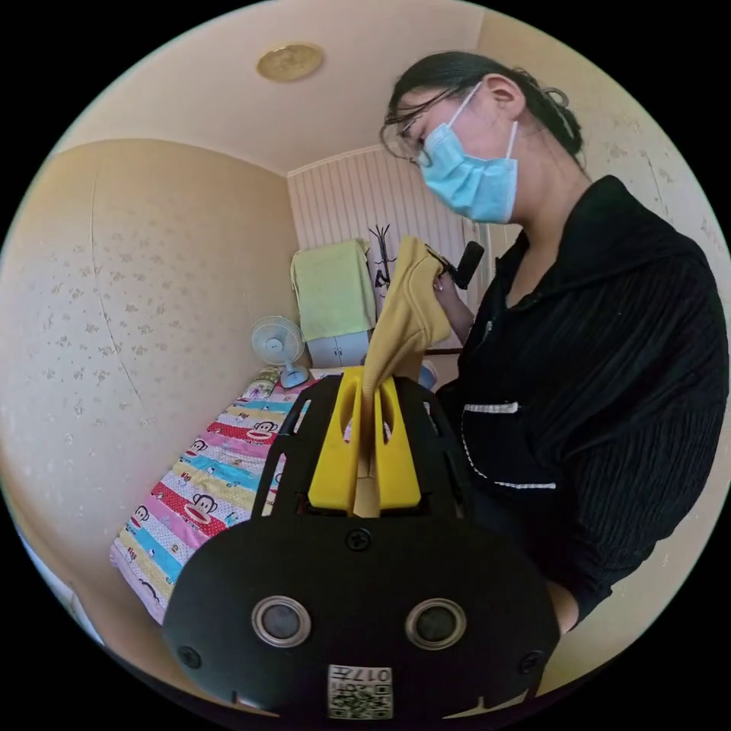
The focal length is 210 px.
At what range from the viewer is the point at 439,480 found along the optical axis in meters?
0.067

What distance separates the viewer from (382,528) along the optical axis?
0.159 ft

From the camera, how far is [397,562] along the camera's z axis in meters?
0.041

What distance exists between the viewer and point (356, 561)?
4.1cm

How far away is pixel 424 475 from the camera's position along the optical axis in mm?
69

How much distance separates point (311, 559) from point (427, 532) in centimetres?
3.1

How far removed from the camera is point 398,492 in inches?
2.52

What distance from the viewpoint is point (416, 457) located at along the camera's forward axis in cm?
7.4

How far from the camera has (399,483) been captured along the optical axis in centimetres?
6.7

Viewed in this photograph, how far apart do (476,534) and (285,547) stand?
2.04 inches

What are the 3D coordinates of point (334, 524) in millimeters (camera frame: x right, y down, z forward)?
(-10, 41, 49)

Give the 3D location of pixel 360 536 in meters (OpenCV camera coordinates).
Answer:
(-0.003, 0.044, 0.048)

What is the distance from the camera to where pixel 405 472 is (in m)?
0.070

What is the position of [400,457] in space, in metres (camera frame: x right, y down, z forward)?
(0.011, 0.031, 0.075)
